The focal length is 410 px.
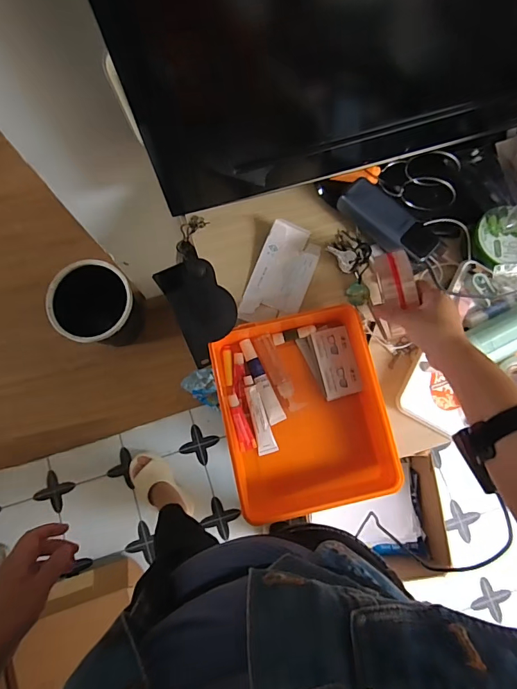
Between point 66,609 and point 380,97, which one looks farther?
point 66,609

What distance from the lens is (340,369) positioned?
1.951 ft

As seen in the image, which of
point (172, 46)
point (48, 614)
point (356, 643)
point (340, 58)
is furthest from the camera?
point (48, 614)

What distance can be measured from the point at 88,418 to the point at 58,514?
29.9cm

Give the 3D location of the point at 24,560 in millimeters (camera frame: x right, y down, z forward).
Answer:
(-245, 225, 429)

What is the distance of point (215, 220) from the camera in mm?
650

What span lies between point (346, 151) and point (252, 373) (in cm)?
37.2

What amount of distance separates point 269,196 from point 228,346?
0.253m

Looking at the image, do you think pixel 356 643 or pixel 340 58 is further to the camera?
pixel 340 58

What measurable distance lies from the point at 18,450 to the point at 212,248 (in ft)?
3.400

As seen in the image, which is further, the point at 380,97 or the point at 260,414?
the point at 380,97

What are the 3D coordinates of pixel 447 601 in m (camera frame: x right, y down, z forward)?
(0.569, 0.774, 1.238)

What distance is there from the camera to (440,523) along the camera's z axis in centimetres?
108.5

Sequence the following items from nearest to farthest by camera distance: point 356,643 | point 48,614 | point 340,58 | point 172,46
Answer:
point 356,643 < point 172,46 < point 340,58 < point 48,614

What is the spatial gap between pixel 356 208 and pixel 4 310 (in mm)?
1239

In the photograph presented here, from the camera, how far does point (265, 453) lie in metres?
0.583

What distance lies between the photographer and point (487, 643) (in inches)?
7.49

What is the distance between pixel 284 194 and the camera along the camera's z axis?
0.660m

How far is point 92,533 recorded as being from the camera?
1.273m

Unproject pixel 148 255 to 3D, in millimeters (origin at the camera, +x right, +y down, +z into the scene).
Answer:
(-282, -228, 1053)

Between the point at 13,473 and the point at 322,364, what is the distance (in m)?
1.167

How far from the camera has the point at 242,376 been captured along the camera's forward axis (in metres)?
0.595

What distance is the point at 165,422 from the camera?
1312mm
